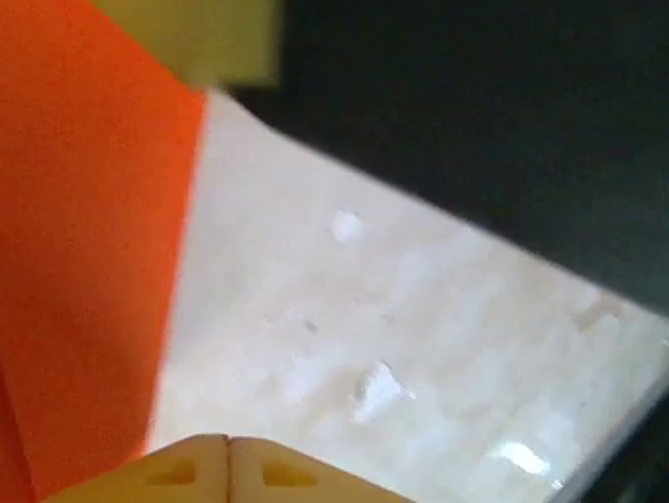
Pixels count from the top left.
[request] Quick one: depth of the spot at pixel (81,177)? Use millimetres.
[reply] 83 millimetres
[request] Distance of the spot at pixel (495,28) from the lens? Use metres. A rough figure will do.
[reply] 0.04 metres
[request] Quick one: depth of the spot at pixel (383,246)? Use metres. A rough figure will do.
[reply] 0.14 metres
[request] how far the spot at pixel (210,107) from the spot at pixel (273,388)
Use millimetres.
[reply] 52 millimetres
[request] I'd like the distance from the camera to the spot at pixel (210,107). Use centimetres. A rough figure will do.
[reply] 9 centimetres
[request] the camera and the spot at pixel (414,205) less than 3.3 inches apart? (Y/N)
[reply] N
